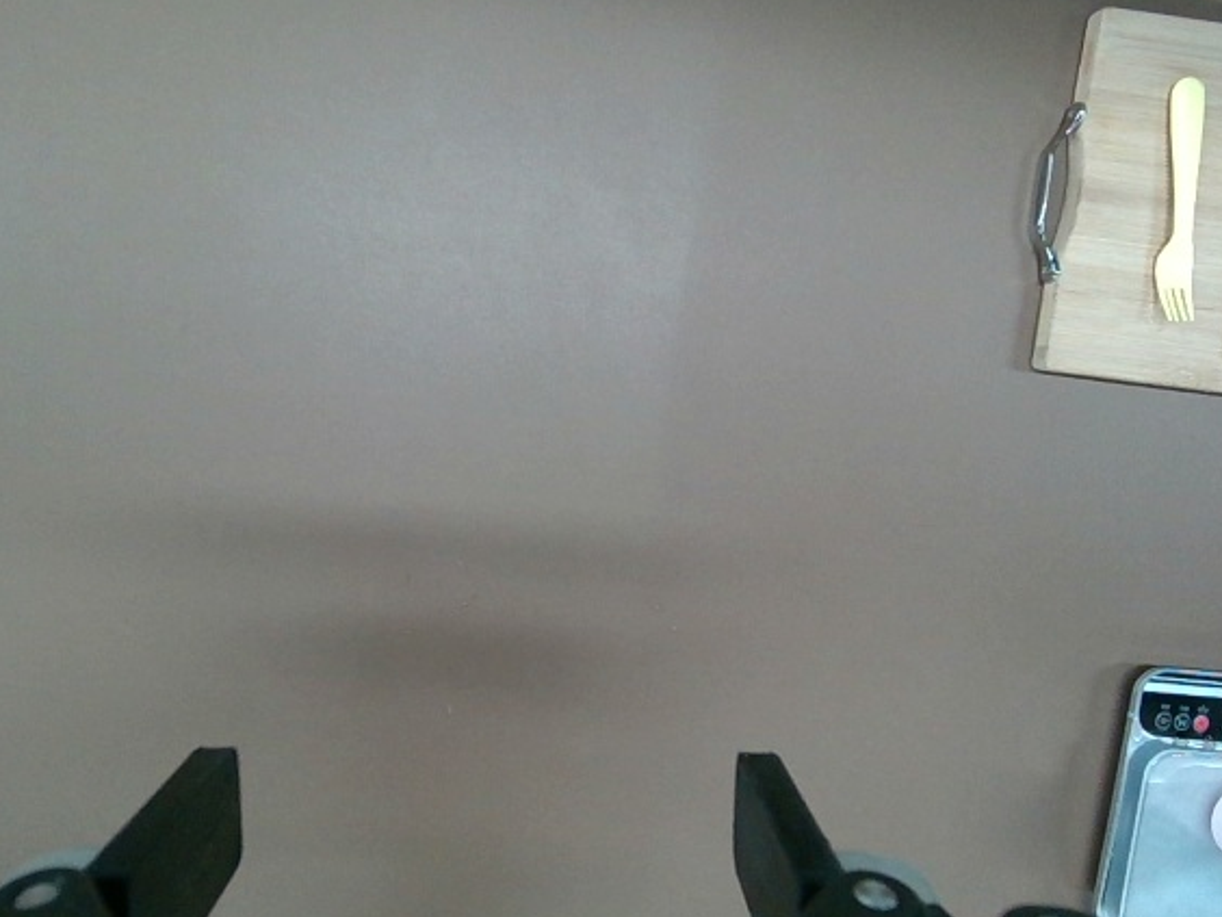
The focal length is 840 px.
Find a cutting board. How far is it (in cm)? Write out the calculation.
Location: (1103, 326)
Edges: (1130, 382), (1179, 17)
Apparent size = sqrt((1179 - 1130)^2 + (382 - 17)^2) = 368 px
Real size: about 24.4 cm
Distance from the camera = focal length * real size / apparent size = 840 * 24.4 / 368 = 55.7 cm
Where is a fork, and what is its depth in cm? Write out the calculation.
Location: (1190, 96)
Edges: (1171, 319), (1185, 78)
Apparent size = sqrt((1185 - 1171)^2 + (319 - 78)^2) = 241 px
Real size: about 15.9 cm
Distance from the camera = focal length * real size / apparent size = 840 * 15.9 / 241 = 55.4 cm
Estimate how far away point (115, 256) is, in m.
0.524
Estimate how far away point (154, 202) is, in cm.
52.2
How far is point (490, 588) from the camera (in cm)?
56.7
